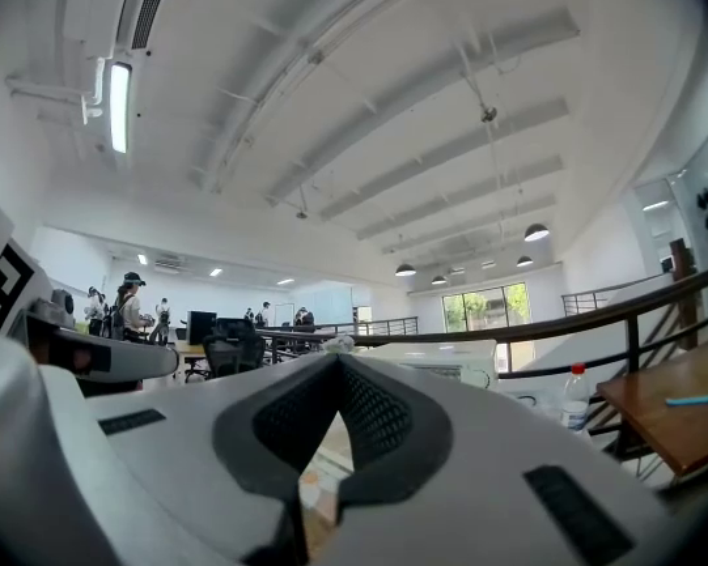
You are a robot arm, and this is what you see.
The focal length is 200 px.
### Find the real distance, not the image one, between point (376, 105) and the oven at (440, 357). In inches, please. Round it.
About 114 inches, straight-line.

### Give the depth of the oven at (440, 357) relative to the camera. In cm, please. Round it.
49 centimetres.

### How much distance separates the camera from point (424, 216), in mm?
It's roughly 4618 millimetres from the lens.

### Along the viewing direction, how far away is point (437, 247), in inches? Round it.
Maybe 239 inches.

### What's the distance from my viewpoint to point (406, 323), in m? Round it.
Around 6.23 metres.

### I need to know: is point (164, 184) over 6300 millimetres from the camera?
no

